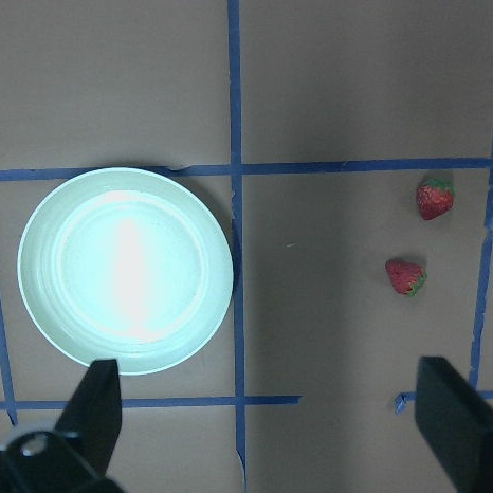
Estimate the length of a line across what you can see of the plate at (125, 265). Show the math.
Real size ≈ 19.5 cm
Opposite edges: (20, 245), (229, 295)
Apparent size = √((229 - 20)² + (295 - 245)²) = 215 px
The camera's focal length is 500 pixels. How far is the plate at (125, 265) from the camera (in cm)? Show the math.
Distance from the camera = focal length · real size / apparent size = 500 · 19.5 / 215 = 45.3 cm
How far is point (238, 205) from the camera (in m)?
0.462
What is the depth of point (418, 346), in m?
0.494
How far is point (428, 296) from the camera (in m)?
0.483
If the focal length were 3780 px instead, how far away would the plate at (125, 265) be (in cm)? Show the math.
Distance from the camera = focal length · real size / apparent size = 3780 · 19.5 / 215 = 342.8 cm
